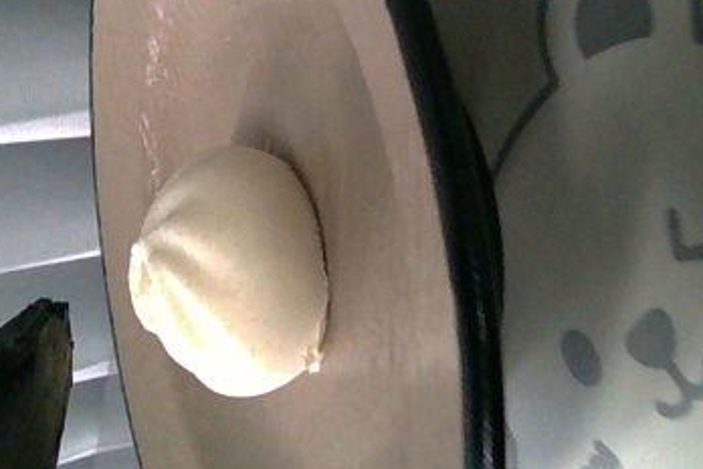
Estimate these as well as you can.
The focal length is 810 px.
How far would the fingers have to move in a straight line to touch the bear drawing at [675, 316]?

From the end effector fingertips to the bear drawing at [675, 316] it is 2.1 in.

